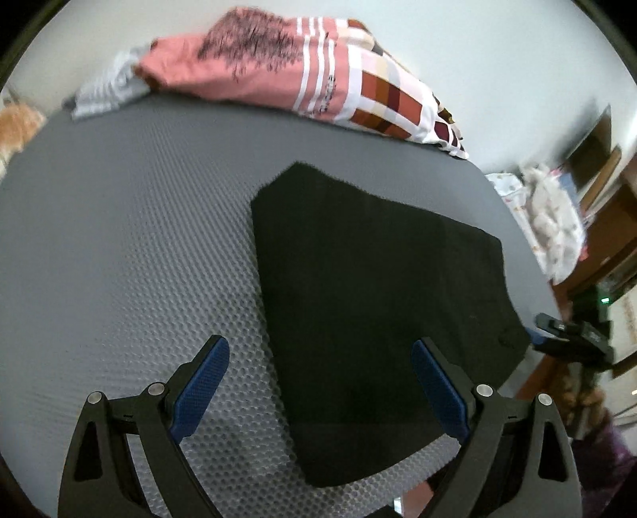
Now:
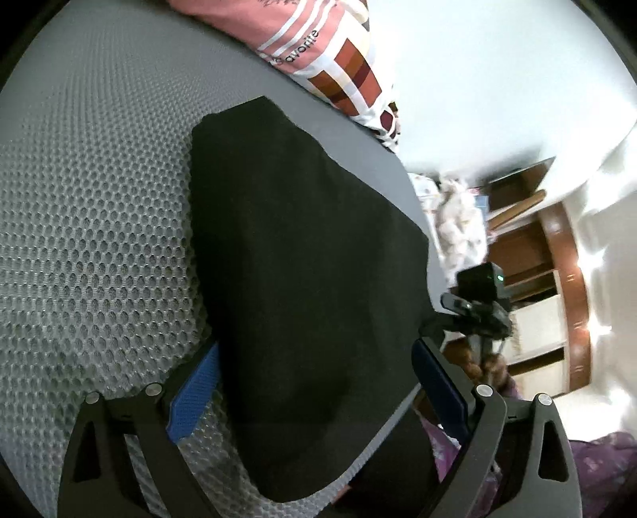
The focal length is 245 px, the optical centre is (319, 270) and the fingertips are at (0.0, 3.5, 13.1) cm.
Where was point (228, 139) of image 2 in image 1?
[275, 206]
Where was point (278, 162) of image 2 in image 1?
[317, 213]
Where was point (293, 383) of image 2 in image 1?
[335, 389]
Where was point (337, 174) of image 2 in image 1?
[377, 208]
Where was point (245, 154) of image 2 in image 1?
[289, 215]
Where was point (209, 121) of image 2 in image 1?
[262, 193]
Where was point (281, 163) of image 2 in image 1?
[321, 213]
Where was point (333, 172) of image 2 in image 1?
[373, 209]
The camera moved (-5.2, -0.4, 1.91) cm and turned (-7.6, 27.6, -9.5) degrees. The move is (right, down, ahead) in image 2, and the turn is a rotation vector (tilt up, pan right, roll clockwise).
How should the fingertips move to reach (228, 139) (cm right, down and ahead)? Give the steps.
Same point in image 1: (275, 206)
Lens distortion: too large to triangulate
Depth ≈ 11.7 cm
Right of the camera ≈ -5.1 cm
Down from the camera ≈ -7.3 cm
Offset = (right, down, depth) - fingertips = (-5.1, -7.3, 11.7) - (0.0, 3.5, 13.1) = (-5.1, -10.8, -1.4) cm
Would the fingertips close on that exact spot? no
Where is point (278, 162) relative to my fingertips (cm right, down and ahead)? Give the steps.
Same point in image 1: (317, 213)
Lens distortion: small
Without the rotation = (317, 213) rotated by (7.6, -27.6, 9.5) degrees = (201, 157)
Shift in x = 201 - 278 = -77 px
Pixels from centre = 201 - 319 = -118 px
Depth = (focal length × move right - pixels from centre × move ahead) / shift = (245 × (-5.2) - (-118) × 1.91) / (-77) = (-1274 - (-225.38)) / (-77) = -1048.62 / (-77) = 13.6 cm
Right of the camera ≈ -2.5 cm
Down from the camera ≈ -6.4 cm
Offset = (right, down, depth) - fingertips = (-2.5, -6.4, 13.6) - (0.0, 3.5, 13.1) = (-2.5, -9.9, 0.5) cm
Would the fingertips close on that exact spot? no
